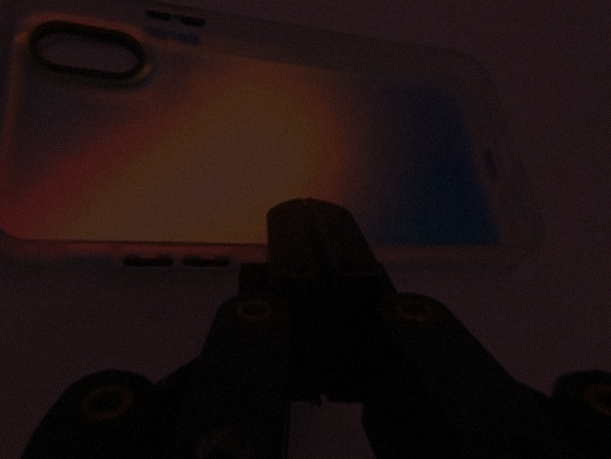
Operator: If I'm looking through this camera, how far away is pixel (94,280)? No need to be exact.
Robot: 103 millimeters
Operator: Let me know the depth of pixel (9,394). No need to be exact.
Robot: 87 millimeters
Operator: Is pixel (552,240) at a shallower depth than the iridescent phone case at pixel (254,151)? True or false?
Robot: False
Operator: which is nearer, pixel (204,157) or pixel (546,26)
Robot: Pixel (204,157)
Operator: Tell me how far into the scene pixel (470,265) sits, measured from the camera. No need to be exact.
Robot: 142 millimeters
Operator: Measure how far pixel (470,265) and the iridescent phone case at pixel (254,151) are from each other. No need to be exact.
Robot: 73 millimeters
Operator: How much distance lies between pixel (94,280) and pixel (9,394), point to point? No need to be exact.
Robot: 29 millimeters
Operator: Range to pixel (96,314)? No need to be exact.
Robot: 100 millimeters
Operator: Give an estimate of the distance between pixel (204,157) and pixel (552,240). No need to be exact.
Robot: 115 millimeters
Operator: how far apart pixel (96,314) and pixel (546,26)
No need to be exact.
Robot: 212 millimeters
